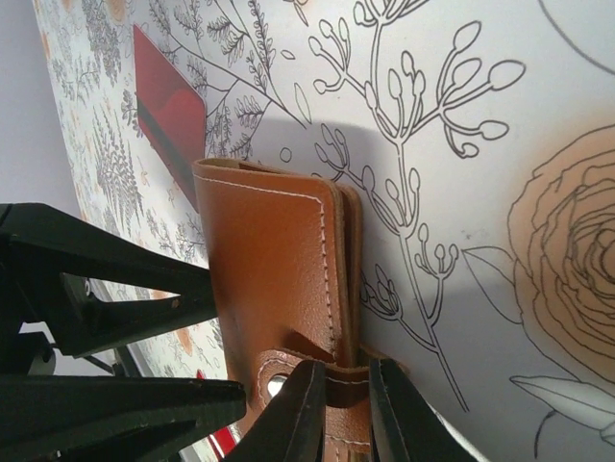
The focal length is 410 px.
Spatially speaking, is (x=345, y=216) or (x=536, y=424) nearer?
(x=536, y=424)

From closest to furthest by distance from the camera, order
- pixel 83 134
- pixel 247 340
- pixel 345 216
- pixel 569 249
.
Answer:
pixel 569 249 → pixel 345 216 → pixel 247 340 → pixel 83 134

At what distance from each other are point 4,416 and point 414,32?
121 mm

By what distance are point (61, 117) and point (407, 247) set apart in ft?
1.752

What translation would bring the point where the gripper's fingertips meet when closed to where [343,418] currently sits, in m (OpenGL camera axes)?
(-0.002, -0.011, -0.005)

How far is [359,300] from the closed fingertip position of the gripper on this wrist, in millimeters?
20

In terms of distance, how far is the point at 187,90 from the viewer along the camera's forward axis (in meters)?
0.168

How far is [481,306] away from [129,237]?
0.315 metres

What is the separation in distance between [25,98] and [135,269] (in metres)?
0.526

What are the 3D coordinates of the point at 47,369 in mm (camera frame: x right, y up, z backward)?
(-102, -54, -170)

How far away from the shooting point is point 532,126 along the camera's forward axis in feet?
0.194

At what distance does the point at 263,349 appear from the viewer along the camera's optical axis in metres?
0.118

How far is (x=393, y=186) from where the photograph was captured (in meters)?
0.086

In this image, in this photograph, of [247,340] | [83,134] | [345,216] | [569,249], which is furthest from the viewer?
[83,134]

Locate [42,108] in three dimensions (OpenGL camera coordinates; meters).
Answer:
(-0.341, 0.159, -0.564)

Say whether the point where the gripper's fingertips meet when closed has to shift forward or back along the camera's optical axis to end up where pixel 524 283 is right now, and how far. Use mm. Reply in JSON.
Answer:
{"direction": "back", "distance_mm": 29}

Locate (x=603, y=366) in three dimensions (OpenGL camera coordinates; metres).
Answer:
(0.044, -0.020, -0.057)

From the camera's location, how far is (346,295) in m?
0.090

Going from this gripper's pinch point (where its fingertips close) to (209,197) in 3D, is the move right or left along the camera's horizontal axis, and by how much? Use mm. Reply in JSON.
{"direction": "left", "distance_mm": 39}

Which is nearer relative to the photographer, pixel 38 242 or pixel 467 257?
pixel 467 257

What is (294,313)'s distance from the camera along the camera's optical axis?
0.335ft

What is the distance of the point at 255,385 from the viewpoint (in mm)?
128

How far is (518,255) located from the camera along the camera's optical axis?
0.215 ft

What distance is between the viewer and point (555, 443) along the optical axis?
0.067 meters

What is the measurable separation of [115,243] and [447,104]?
0.128 meters

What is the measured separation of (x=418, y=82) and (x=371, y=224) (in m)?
0.033
